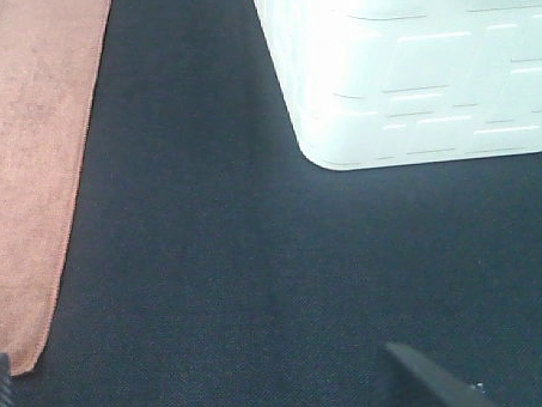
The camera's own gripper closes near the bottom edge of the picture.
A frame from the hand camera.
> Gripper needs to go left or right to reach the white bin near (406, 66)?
right
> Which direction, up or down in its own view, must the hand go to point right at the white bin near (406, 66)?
up
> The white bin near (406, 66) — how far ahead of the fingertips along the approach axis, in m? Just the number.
0.250
